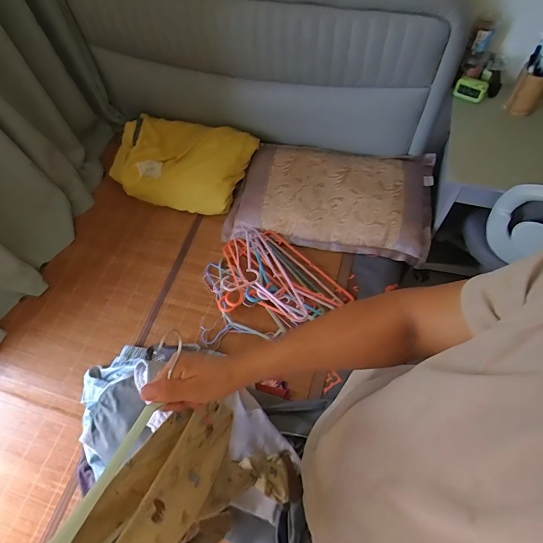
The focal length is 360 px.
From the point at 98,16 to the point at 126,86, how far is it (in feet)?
0.804

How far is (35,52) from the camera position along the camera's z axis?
1.111m

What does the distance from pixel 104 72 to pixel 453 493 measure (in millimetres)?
1632

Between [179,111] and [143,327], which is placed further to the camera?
[179,111]

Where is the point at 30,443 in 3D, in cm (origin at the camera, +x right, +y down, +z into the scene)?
(-68.6, 48.9, 102.2)

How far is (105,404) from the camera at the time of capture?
93.7cm

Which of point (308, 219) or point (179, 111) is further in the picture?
point (179, 111)

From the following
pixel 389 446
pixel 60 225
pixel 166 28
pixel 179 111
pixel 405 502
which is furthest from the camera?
pixel 179 111

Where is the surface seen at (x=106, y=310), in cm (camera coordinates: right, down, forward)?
(-56.5, 13.3, 123.0)

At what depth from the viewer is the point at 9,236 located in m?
1.168

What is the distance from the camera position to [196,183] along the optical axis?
48.38 inches

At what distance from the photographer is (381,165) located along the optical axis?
135.2 centimetres

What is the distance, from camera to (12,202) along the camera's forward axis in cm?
114.7

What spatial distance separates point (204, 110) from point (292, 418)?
121.0cm

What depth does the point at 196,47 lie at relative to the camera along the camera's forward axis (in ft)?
3.705

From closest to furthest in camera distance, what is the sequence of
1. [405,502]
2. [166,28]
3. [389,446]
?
[405,502], [389,446], [166,28]

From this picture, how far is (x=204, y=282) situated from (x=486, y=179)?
3.990 ft

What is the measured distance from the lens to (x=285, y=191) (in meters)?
1.274

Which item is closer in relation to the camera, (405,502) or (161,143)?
(405,502)

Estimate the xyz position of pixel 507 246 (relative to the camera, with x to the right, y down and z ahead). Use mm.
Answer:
(714, -77, 1087)

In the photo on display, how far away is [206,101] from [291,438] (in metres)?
1.238

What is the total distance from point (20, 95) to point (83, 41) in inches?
12.20

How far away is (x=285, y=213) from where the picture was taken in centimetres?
127.7
